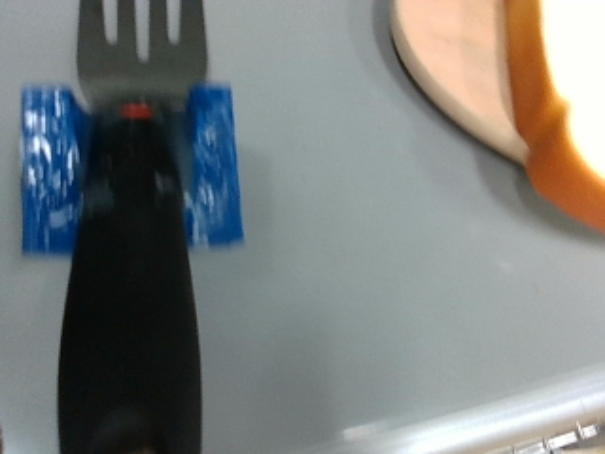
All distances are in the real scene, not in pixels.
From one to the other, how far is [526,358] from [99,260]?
0.135 metres

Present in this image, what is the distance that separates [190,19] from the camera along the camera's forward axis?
0.674 feet

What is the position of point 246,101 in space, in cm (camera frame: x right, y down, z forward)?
(-2.3, -4.3, 19.9)

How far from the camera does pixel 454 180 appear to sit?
0.667 feet

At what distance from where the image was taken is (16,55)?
189 mm

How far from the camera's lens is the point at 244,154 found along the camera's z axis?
19.2 cm

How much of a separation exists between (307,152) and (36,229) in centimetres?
9.3

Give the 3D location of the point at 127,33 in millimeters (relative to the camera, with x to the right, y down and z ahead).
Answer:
(-63, -65, 197)

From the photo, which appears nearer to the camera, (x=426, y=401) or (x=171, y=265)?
(x=171, y=265)

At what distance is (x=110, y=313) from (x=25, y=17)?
0.136 metres

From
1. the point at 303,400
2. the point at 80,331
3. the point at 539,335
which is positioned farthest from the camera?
the point at 539,335

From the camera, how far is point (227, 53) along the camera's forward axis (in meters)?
0.205

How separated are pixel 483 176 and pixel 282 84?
0.257 feet

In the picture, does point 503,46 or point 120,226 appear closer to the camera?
point 120,226

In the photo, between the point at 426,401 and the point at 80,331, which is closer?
the point at 80,331

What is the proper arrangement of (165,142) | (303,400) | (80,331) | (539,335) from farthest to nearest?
(539,335)
(303,400)
(165,142)
(80,331)

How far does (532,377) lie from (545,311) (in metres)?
0.023

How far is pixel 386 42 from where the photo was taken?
0.725 ft

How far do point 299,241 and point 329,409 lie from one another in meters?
0.052

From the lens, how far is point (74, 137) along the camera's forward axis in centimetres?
13.6

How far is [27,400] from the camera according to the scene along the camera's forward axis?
15.4 centimetres

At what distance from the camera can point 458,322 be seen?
18.5cm

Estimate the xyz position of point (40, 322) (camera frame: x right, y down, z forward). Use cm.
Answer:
(-7.5, 2.7, 16.2)
